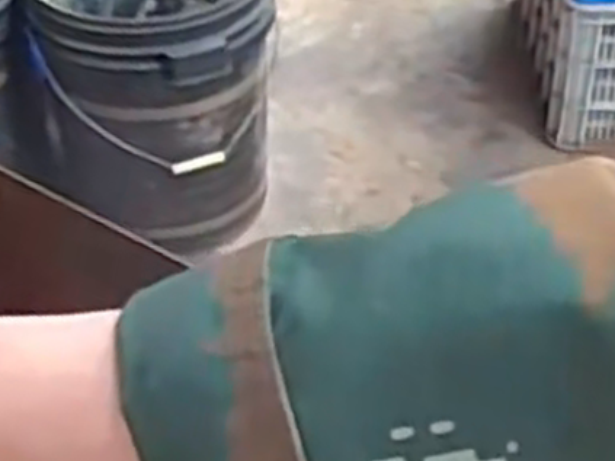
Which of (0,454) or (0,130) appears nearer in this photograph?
(0,454)

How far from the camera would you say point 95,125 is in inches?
67.56

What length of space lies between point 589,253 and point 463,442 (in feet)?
0.13

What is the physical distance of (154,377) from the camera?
222mm

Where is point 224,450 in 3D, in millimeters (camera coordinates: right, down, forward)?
(-16, 41, 214)

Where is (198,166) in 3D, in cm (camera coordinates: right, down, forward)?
(-16.6, -9.7, 174.4)

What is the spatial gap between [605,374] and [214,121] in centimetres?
153.5

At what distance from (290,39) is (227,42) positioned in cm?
79.3

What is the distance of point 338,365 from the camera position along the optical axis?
211 millimetres

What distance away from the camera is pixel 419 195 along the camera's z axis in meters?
2.07

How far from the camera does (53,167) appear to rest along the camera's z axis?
6.182 feet

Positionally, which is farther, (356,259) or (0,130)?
(0,130)

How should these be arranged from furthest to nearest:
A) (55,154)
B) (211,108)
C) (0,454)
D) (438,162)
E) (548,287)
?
(438,162) → (55,154) → (211,108) → (0,454) → (548,287)

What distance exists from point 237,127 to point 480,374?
1.55 metres

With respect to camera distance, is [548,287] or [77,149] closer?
[548,287]

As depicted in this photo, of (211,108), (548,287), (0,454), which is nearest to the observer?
(548,287)

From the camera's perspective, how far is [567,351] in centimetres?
19.7

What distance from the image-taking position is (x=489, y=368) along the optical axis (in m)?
0.20

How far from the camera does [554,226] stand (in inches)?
8.34

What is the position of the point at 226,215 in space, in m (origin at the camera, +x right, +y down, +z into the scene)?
(-0.131, -0.023, 1.839)

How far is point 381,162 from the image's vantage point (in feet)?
6.86

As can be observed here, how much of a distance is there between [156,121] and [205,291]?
4.829ft

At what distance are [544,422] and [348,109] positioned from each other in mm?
1984
